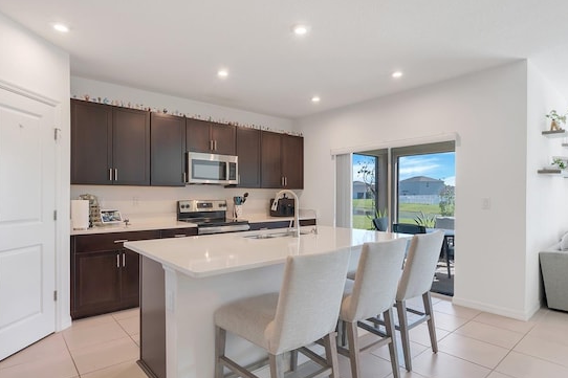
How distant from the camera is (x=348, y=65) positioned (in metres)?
3.40

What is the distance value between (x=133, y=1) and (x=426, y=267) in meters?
2.76

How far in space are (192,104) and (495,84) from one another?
3.62 metres

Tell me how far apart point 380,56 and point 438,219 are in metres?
2.87

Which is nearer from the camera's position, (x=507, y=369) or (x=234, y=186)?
(x=507, y=369)

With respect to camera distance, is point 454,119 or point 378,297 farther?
point 454,119

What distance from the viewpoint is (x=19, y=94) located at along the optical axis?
2.57 m

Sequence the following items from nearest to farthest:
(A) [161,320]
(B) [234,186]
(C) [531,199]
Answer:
(A) [161,320] < (C) [531,199] < (B) [234,186]

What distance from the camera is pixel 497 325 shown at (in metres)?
3.12

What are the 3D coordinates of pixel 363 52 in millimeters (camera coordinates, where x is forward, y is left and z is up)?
(3096, -722, 1241)

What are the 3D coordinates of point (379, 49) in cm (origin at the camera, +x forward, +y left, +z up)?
(303, -85, 124)

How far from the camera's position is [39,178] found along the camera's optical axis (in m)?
2.72

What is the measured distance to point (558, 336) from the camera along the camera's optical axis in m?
2.86

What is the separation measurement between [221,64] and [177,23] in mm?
823

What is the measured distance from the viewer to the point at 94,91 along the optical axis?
3809 mm

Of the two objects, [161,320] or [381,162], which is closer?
[161,320]

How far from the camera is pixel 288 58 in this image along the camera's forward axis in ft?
10.6

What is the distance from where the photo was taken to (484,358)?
246 centimetres

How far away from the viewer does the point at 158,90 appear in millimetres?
4182

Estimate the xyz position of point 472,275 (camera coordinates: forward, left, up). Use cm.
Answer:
(360, -204, -95)

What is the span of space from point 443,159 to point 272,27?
3.25 meters

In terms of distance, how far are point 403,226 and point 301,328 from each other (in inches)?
138

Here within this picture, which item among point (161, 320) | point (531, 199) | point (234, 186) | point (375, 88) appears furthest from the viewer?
point (234, 186)
